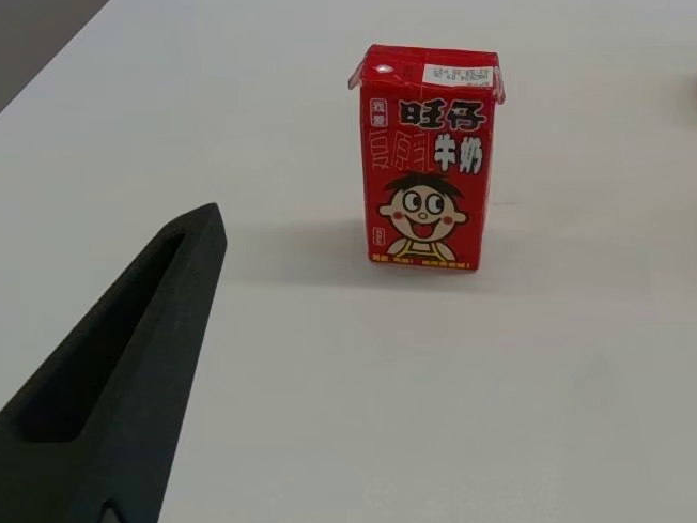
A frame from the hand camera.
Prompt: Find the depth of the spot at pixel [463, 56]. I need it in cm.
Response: 25.4 centimetres

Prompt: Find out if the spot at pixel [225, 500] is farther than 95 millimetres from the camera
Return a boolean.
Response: true

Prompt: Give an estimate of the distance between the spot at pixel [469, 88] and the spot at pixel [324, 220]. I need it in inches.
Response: 4.3 inches

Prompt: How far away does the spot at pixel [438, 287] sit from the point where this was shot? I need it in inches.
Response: 11.3 inches

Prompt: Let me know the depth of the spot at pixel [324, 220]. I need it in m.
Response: 0.323 metres

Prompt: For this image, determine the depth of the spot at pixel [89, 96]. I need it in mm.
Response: 420 millimetres

